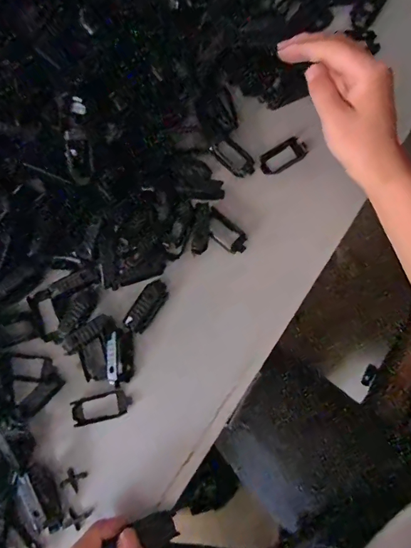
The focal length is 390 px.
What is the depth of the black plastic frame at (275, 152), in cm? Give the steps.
Endpoints: (261, 170), (305, 143)
True span ≈ 5.2 cm
Apparent span = √((305 − 261)² + (170 − 143)²) = 52 px
Depth = focal length × true span ÷ apparent span = 390 × 5.2 ÷ 52 = 39.0 cm
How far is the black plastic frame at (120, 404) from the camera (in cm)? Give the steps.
Endpoints: (72, 415), (132, 399)
True span ≈ 5.5 cm
Apparent span = √((132 − 72)² + (415 − 399)²) = 62 px
Depth = focal length × true span ÷ apparent span = 390 × 5.5 ÷ 62 = 34.6 cm
